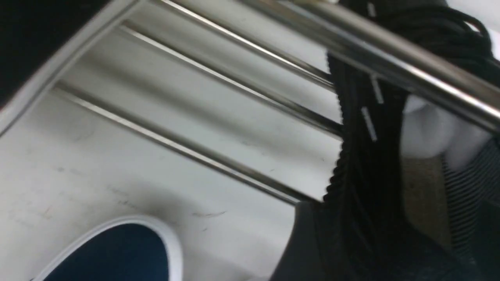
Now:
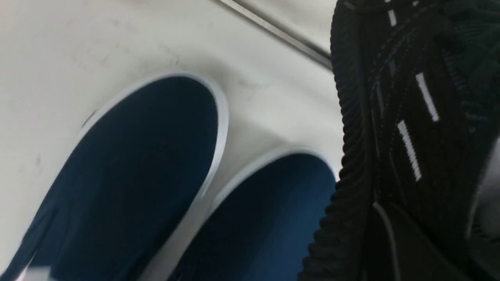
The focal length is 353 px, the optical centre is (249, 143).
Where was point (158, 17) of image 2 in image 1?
[104, 159]
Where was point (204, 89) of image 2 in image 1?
[152, 233]
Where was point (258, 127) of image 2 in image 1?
[218, 260]
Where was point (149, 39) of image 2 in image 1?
[95, 182]
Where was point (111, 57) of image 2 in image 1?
[53, 207]
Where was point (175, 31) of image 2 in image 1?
[122, 170]
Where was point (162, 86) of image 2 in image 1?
[108, 237]
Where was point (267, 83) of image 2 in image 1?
[223, 211]
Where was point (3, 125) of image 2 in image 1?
out of view
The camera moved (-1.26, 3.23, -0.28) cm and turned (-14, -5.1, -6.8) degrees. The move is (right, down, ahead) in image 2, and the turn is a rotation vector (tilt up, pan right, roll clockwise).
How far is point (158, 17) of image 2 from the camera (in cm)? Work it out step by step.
In image 1: (104, 159)
Lens distortion: small
With the camera's turn undone = (104, 159) rotated by (14, 5.1, 6.8) degrees = (141, 57)
Parallax in y = 57 − 17 = 40 px
Pixels from centre = 57 − 143 = -86 px
Depth = (focal length × move down − pixels from centre × move ahead) ÷ parallax = (353 × 3.23 − (-86) × (-0.28)) ÷ 40 = (1140.19 − 24.08) ÷ 40 = 1116.11 ÷ 40 = 27.9 cm
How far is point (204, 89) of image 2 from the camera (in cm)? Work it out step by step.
In image 1: (152, 233)
Lens distortion: small
With the camera's turn undone = (152, 233) rotated by (14, 5.1, 6.8) degrees = (183, 134)
Parallax in y = 134 − 89 = 45 px
Pixels from centre = 134 − 143 = -9 px
Depth = (focal length × move down − pixels from centre × move ahead) ÷ parallax = (353 × 3.23 − (-9) × (-0.28)) ÷ 45 = (1140.19 − 2.52) ÷ 45 = 1137.67 ÷ 45 = 25.3 cm
